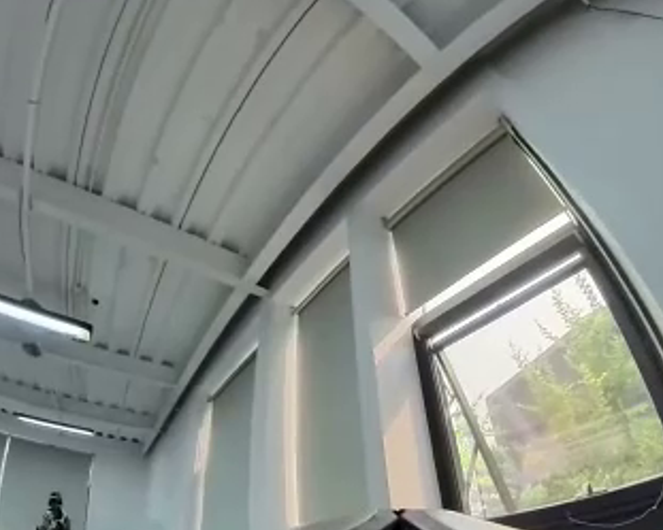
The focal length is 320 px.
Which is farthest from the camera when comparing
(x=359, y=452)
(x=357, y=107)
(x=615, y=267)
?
(x=357, y=107)

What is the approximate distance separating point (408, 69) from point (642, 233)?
1.284 meters

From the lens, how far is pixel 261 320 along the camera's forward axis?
216.6 centimetres

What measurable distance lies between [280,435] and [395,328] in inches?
35.75

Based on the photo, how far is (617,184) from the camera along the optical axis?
21.81 inches

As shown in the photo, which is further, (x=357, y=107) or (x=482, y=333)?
(x=357, y=107)

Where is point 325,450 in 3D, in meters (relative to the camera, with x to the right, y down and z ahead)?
(-0.059, 0.837, 1.319)

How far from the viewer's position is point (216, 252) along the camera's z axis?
2.140 metres

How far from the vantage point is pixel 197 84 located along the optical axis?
1478 millimetres

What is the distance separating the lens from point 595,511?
0.436 meters

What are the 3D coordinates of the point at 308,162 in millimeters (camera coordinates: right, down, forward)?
(-132, -547, 1784)

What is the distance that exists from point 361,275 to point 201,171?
1.139m

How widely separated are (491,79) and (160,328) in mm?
2955

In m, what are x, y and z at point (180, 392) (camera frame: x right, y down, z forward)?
(-1.671, 1.276, 3.217)

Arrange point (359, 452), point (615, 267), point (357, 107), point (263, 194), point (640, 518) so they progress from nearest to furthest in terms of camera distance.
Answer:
point (640, 518), point (615, 267), point (359, 452), point (357, 107), point (263, 194)

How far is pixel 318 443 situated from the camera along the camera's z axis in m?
1.378

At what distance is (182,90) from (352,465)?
184.9 centimetres

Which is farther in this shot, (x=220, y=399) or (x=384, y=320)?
(x=220, y=399)

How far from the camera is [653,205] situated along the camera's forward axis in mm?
463

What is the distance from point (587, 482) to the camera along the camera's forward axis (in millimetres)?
652

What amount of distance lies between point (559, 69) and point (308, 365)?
175.1 centimetres

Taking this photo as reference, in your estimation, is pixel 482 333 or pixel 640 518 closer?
pixel 640 518

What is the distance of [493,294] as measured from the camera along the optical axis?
3.304 feet
